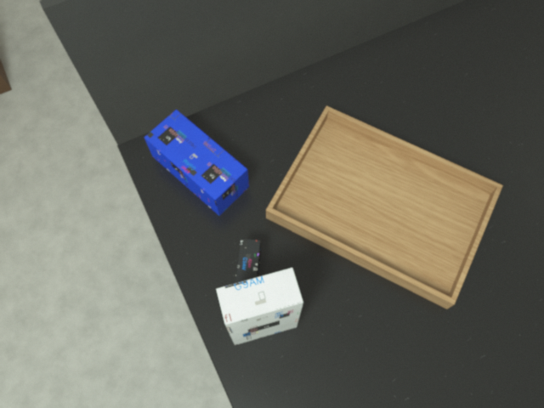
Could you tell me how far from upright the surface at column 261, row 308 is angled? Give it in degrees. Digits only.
89
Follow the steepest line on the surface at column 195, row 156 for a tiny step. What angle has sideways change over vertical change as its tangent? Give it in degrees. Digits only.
90
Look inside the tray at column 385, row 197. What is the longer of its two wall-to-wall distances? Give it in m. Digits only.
0.35
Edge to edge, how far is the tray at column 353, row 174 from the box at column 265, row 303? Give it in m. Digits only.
0.12
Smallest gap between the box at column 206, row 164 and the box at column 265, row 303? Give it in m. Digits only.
0.19
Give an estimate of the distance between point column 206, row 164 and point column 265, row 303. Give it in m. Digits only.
0.33
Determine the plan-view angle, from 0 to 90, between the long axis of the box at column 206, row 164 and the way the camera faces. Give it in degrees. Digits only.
48
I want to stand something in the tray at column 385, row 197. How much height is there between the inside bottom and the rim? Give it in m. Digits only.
0.03
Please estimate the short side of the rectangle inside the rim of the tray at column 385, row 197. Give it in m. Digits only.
0.24
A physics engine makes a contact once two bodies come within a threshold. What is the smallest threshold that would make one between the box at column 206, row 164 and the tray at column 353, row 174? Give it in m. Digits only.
0.06
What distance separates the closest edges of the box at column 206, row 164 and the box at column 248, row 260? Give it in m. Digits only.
0.08
